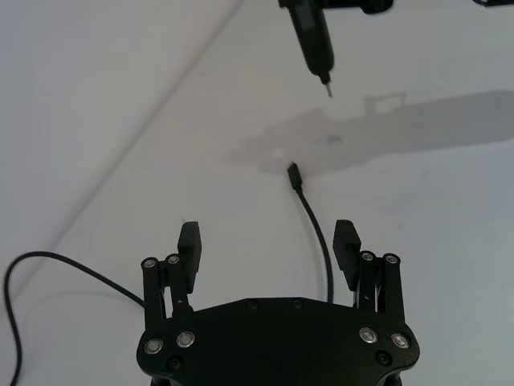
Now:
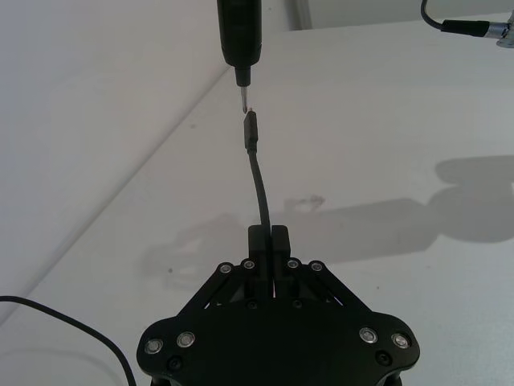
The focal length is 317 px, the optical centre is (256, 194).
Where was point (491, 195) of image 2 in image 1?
out of view
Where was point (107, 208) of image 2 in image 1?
[119, 165]
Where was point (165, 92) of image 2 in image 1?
[169, 39]
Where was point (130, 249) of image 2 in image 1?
[143, 203]
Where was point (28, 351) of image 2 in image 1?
[56, 302]
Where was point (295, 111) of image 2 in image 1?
hidden
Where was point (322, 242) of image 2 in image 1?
[339, 183]
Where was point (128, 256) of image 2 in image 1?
[141, 209]
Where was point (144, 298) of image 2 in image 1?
[159, 249]
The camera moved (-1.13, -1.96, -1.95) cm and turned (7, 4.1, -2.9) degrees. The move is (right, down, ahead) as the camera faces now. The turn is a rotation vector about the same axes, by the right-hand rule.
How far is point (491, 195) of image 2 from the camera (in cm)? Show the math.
Same point in image 1: out of view, so can't triangulate
Depth ≈ 31.6 cm
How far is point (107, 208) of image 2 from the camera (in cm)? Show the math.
Same point in image 1: (119, 165)
Lens distortion: small
Without the rotation = (119, 165) rotated by (-7, -4.1, 2.9) degrees = (93, 196)
Disparity in x = 93 - 107 = -14 px
Pixels from centre = 93 - 256 = -163 px
Depth = (focal length × move right - pixels from centre × move ahead) / disparity = (317 × (-1.13) - (-163) × (-1.95)) / (-14) = (-358.21 - 317.85) / (-14) = -676.06 / (-14) = 48.3 cm
